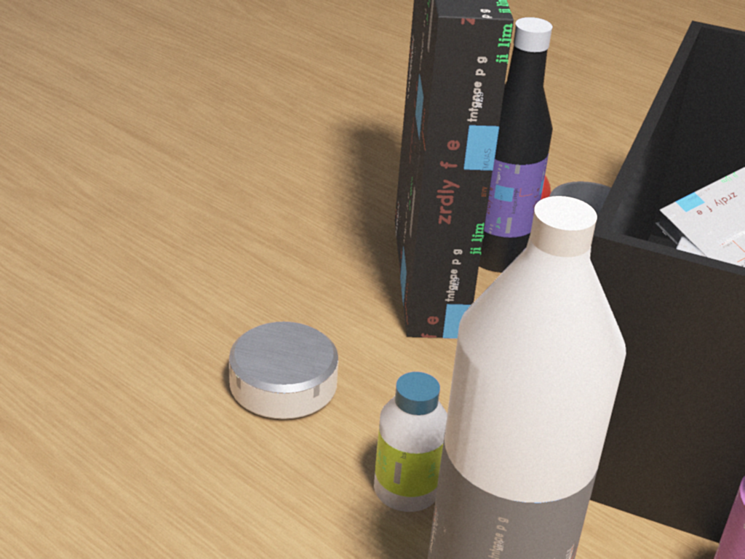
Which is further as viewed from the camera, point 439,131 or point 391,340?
point 391,340

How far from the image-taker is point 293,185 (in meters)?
1.15

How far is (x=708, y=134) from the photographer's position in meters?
1.03

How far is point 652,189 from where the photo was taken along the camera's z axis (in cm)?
97.6

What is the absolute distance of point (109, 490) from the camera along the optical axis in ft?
2.63

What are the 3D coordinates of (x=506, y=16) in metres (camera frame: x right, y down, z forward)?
(0.095, -0.185, 0.799)

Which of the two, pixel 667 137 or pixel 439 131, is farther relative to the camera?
pixel 667 137

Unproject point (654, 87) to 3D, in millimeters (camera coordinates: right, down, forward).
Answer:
(345, -234, 1385)

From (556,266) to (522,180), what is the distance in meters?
0.45

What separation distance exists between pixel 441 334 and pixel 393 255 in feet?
0.41

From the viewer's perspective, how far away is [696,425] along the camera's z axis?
750mm

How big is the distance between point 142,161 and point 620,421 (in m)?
0.61

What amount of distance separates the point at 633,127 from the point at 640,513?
60.5 centimetres

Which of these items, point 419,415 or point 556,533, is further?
point 419,415

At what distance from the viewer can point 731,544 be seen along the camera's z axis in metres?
0.69

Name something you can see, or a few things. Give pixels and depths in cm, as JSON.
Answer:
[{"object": "can", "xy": [283, 370], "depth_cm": 86.5}]

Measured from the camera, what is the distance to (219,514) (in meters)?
0.79

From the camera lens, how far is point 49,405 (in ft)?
2.85
